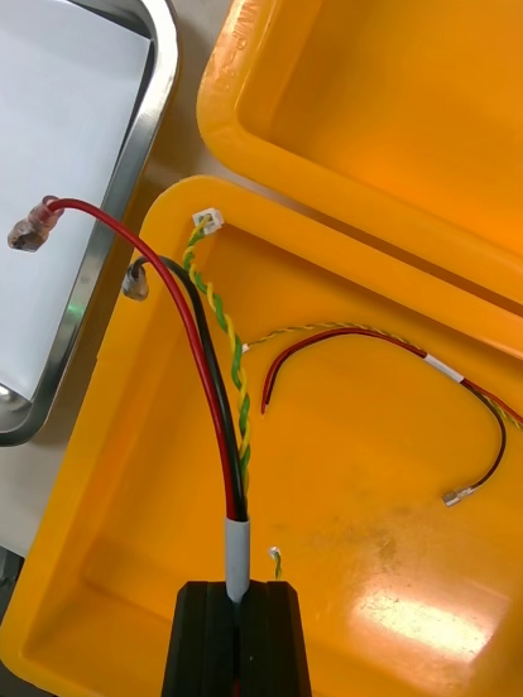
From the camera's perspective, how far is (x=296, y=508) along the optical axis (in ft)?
0.997

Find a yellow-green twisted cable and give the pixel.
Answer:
(234, 369)

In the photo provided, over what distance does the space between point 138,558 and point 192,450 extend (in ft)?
0.310

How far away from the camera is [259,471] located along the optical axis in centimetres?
30.0

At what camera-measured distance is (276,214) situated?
0.640 feet

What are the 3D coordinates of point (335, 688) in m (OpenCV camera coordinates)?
(0.051, 0.235, 0.340)

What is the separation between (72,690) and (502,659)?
26.7 centimetres

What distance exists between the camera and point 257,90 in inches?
7.89

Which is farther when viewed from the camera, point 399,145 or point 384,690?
point 384,690

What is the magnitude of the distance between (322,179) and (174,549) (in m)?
0.252

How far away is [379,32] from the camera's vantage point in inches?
9.10

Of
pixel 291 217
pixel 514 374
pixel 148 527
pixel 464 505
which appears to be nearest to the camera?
pixel 291 217

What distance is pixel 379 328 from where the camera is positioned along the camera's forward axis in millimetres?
268

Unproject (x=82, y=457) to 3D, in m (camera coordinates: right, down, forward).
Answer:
(-0.086, 0.053, 0.236)

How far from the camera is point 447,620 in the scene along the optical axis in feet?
1.032

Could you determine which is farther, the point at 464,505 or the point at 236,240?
the point at 464,505

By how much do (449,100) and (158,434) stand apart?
0.235 m

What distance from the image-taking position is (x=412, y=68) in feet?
0.766
